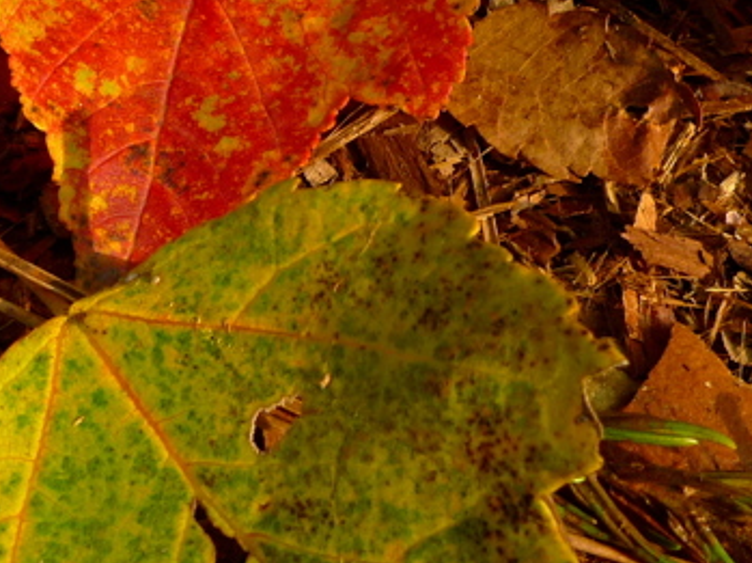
Tell me how wide the bark piece at <569, 93> is. Use inches.
0.8
